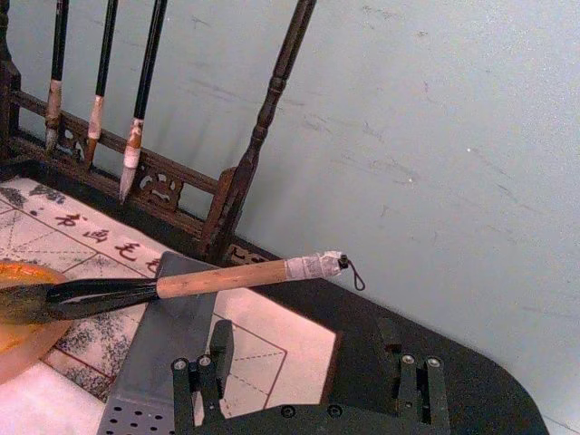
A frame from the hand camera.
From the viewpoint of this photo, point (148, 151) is 12.6in away.
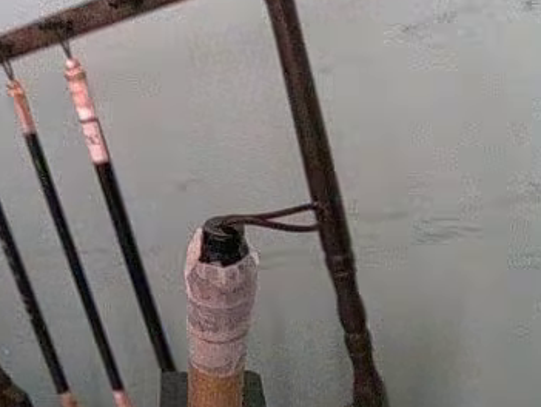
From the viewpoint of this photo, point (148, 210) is 17.6in away.
